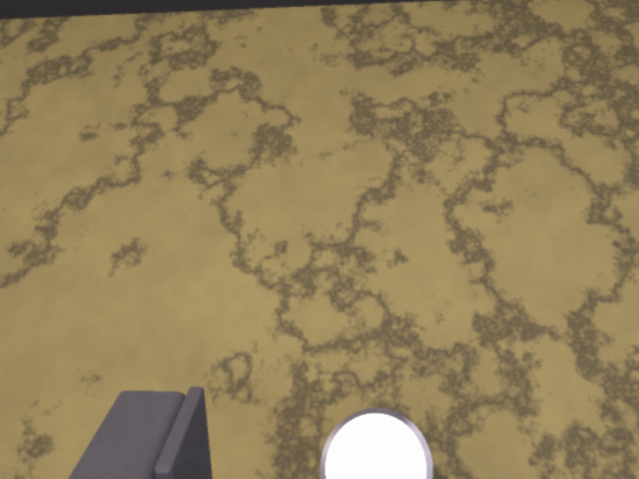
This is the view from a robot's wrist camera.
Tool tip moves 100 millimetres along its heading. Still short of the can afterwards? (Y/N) Y.
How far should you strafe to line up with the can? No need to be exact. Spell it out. Nineteen millimetres left.
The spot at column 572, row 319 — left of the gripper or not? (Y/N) N.
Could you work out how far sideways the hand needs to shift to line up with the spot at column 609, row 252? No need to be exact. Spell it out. One hundred ninety-seven millimetres right.
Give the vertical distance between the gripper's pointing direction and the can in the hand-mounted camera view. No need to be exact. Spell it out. One hundred seventy-seven millimetres down.
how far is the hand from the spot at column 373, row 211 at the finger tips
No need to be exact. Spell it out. Four hundred forty-one millimetres.
